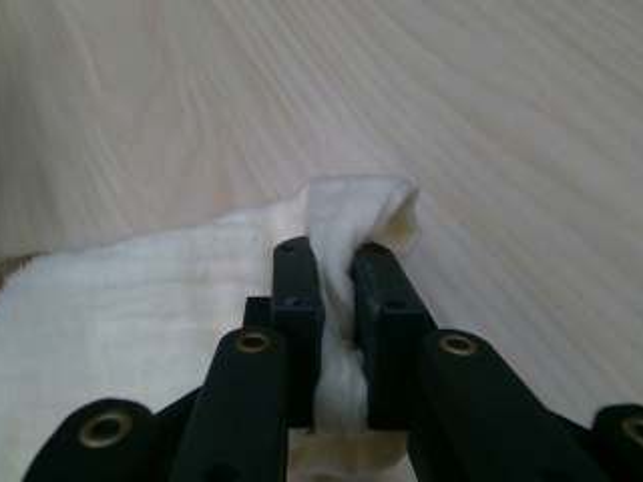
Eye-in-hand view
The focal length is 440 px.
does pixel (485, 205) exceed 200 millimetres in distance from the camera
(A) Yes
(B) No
B

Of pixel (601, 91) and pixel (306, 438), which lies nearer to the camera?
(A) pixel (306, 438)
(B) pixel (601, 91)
A

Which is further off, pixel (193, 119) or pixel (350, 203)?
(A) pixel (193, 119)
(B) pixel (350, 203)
A

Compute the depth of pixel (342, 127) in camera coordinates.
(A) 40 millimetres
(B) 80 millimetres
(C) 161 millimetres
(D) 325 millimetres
C

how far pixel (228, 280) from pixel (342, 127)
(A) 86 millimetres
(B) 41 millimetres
A

